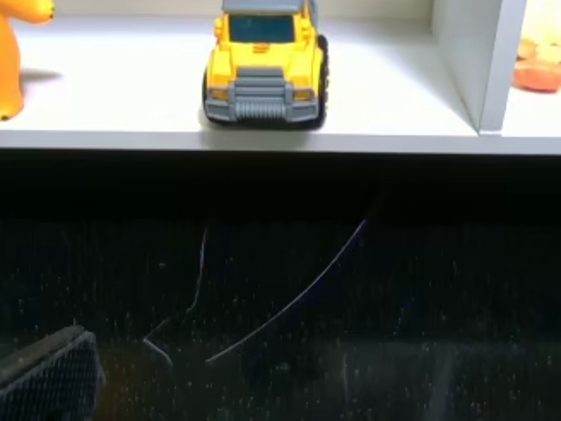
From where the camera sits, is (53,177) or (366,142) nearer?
(366,142)

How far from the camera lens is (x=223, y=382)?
28.3 cm

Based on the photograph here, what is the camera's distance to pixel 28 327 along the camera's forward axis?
1.049 ft

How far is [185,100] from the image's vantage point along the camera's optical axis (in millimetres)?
329

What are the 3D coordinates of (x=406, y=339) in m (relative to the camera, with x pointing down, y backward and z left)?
(0.071, -0.300, -0.070)

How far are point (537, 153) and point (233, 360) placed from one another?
7.82 inches

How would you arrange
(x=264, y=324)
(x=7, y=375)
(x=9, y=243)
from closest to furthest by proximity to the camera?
1. (x=7, y=375)
2. (x=264, y=324)
3. (x=9, y=243)

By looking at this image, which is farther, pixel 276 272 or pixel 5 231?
pixel 5 231

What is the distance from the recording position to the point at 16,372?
8.5 centimetres

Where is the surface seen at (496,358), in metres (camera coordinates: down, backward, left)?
(0.078, -0.286, -0.115)

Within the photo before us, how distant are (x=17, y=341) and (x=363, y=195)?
245mm

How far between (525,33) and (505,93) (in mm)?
87

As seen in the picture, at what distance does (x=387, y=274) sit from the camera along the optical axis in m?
0.345

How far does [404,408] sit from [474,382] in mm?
41

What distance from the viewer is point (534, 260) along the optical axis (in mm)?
351

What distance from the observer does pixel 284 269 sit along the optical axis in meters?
0.353

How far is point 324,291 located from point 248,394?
0.083 metres

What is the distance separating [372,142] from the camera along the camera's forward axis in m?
0.293

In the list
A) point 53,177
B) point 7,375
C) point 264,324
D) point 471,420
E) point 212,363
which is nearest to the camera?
point 7,375

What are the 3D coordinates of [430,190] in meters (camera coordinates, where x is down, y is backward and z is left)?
(-0.016, -0.424, -0.118)

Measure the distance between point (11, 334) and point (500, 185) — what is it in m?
0.351

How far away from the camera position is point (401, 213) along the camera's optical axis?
401 millimetres

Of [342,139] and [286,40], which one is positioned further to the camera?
[342,139]
